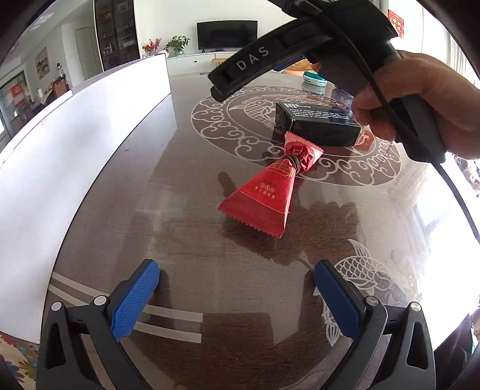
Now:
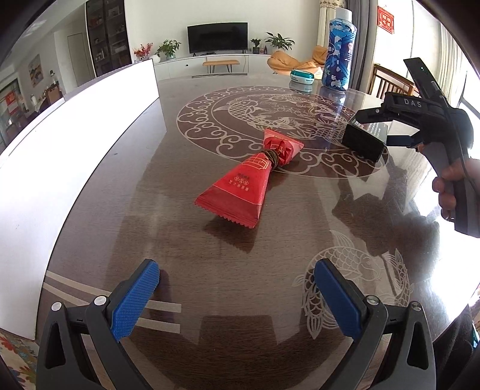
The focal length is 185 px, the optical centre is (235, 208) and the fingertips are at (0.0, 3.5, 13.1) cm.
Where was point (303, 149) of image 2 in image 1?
[322, 155]
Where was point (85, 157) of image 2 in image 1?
[94, 153]
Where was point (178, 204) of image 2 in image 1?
[192, 205]
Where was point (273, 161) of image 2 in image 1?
[296, 167]
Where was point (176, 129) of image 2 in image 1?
[190, 127]
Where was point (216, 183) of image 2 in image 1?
[241, 189]
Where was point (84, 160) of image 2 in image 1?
[93, 156]
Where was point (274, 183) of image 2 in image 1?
[295, 190]
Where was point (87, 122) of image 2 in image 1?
[98, 117]
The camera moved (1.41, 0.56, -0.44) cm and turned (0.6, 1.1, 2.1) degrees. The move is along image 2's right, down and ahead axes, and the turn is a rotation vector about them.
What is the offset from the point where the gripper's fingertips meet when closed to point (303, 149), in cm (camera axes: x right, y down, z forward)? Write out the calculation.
In image 1: (322, 155)
Lens distortion: too large to triangulate
Depth: about 19.8 cm
Right of the camera: about 8.0 cm
Down from the camera: about -6.8 cm
From the fingertips = (right, down, depth) - fingertips = (8.0, -6.8, 19.8) - (0.0, 3.5, 13.1) = (8.0, -10.3, 6.7) cm
Between the fingers? no
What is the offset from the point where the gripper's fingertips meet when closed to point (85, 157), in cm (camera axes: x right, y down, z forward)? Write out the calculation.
In image 1: (94, 153)
Lens distortion: too large to triangulate
Depth: about 16.4 cm
Right of the camera: about -18.3 cm
Down from the camera: about -6.3 cm
From the fingertips = (right, down, depth) - fingertips = (-18.3, -6.3, 16.4) - (0.0, 3.5, 13.1) = (-18.3, -9.8, 3.3) cm
Between the fingers? no
